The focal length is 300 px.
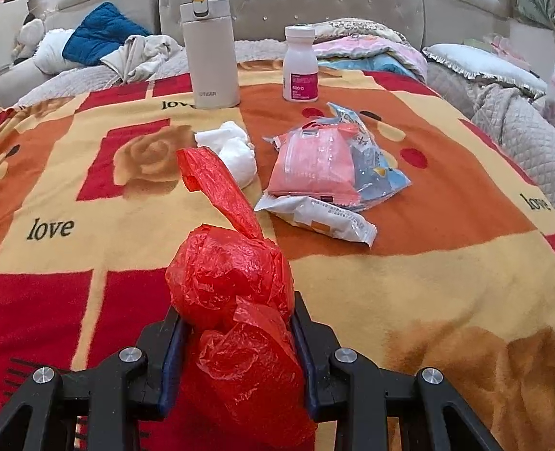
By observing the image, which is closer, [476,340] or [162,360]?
[162,360]

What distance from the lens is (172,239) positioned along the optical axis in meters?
0.204

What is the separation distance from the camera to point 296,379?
0.261 ft

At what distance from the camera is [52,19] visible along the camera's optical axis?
1.147 m

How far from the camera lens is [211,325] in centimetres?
8.9

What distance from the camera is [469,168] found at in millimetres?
274

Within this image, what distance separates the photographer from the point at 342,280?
0.597ft

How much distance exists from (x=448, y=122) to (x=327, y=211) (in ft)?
1.009

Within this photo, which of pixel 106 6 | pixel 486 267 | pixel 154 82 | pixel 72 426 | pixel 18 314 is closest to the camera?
pixel 72 426

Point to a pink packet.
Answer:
(311,163)

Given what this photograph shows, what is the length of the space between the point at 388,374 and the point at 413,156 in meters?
0.267

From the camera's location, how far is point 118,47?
1173mm

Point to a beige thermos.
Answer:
[209,46]

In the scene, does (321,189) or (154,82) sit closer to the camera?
(321,189)

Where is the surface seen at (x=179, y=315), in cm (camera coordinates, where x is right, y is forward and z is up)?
(-3.2, 9.3, -3.0)

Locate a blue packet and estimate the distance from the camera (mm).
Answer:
(379,167), 235 mm

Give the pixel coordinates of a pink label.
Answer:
(304,86)

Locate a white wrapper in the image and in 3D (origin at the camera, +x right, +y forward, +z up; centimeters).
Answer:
[317, 216], at (2.8, 20.7, 0.6)

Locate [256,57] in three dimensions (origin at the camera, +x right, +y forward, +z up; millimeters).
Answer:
(-61, 980, 624)

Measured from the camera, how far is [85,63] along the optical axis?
117.2 cm

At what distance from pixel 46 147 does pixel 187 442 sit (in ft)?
1.330

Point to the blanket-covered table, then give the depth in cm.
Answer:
(24, 185), 25.3 cm

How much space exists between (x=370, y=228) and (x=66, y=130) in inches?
17.08
